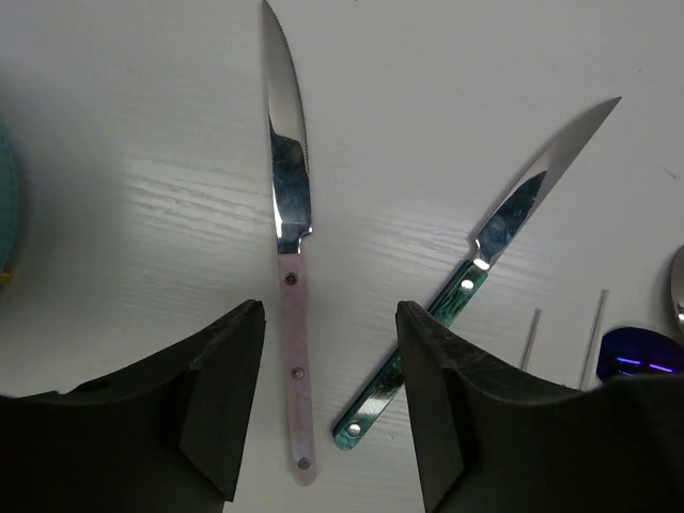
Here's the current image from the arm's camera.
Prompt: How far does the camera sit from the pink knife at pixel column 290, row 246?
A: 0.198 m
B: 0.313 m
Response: A

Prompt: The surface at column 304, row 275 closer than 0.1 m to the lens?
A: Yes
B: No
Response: B

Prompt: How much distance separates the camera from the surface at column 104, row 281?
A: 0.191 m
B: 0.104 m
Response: A

